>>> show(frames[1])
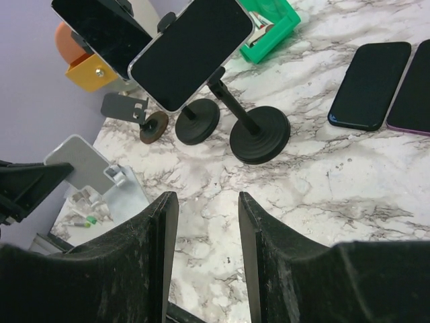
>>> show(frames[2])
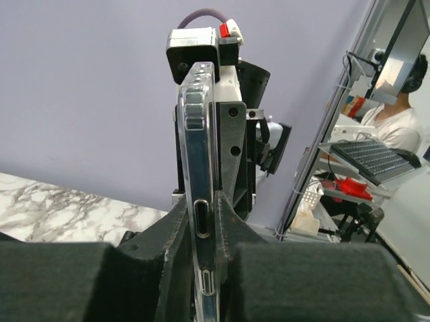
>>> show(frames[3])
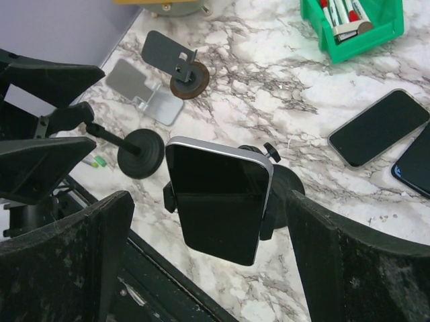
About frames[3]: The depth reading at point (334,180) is 0.44 meters.
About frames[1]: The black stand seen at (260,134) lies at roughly 0.45 meters from the camera.
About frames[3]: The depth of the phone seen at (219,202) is 0.19 meters.
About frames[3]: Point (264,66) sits 0.54 meters from the camera.
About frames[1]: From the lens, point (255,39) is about 0.55 meters away.
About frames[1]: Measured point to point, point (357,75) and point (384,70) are 0.04 meters apart.
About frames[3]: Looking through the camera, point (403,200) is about 0.40 meters away.
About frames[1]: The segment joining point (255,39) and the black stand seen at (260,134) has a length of 0.23 meters.
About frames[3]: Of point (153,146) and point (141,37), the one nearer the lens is point (153,146).
